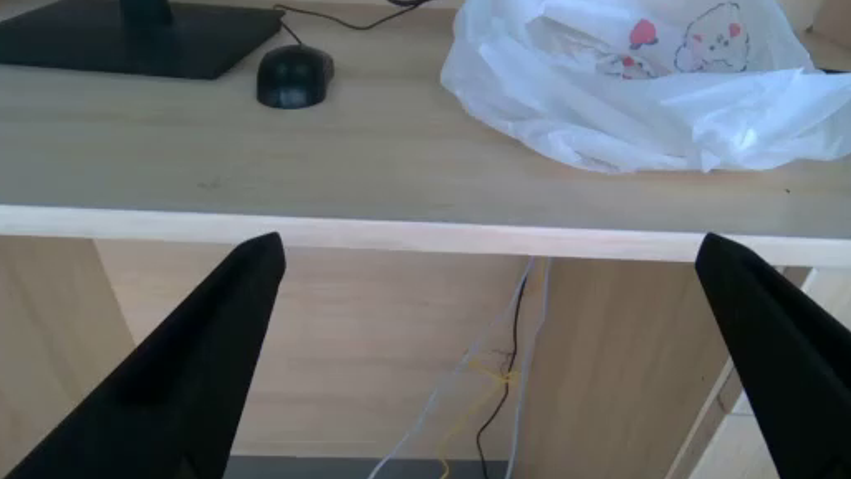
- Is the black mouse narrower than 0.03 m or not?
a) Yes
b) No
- b) No
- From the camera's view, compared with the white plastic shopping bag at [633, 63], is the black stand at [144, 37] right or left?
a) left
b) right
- a) left
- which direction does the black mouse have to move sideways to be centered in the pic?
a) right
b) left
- a) right
